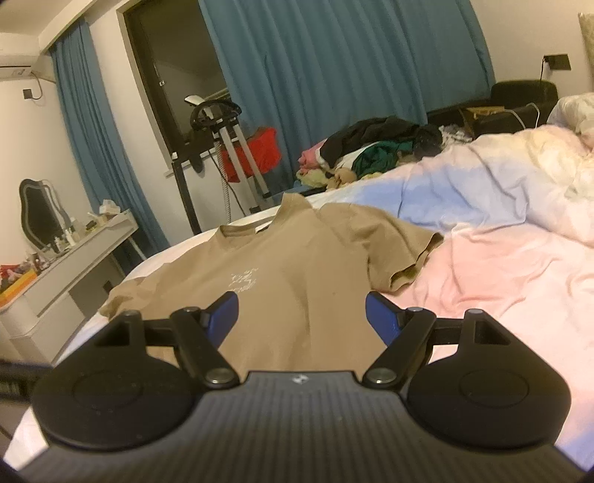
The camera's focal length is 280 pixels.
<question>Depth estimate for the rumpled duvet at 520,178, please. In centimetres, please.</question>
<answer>35.3</answer>
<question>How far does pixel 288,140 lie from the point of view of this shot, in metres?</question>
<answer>1.592</answer>
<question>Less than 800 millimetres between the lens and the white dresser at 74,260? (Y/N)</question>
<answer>N</answer>
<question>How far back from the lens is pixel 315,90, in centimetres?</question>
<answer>148.1</answer>
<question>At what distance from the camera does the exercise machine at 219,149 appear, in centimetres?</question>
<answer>119.6</answer>
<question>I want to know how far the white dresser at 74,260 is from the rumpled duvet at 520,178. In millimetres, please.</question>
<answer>1765</answer>
